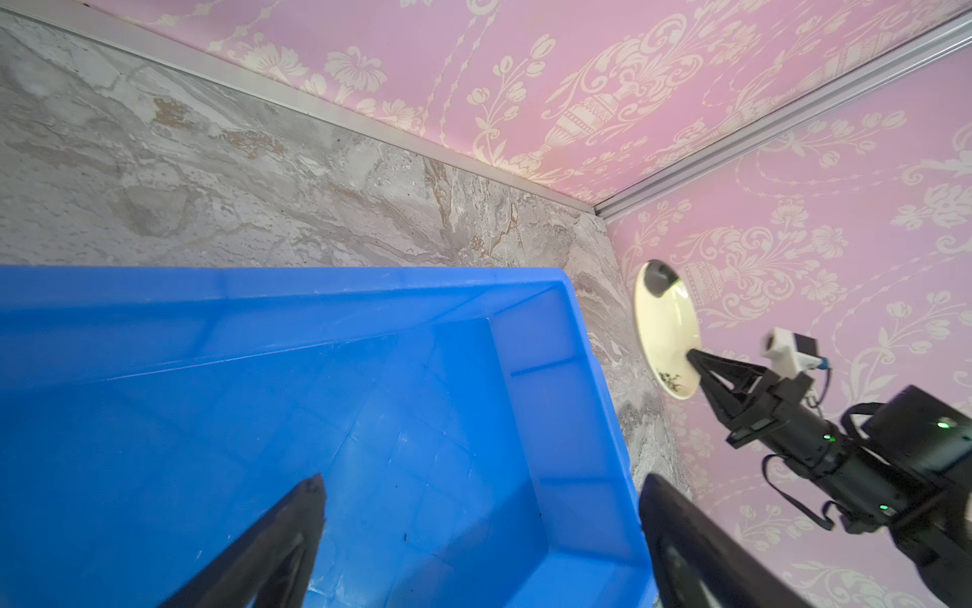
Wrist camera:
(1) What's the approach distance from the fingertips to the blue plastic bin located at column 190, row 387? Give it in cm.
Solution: 7.0 cm
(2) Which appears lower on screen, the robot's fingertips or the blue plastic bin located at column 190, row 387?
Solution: the robot's fingertips
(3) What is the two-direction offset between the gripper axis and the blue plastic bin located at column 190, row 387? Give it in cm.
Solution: left: 14.5 cm / down: 2.5 cm
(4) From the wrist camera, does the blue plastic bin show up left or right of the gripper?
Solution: left
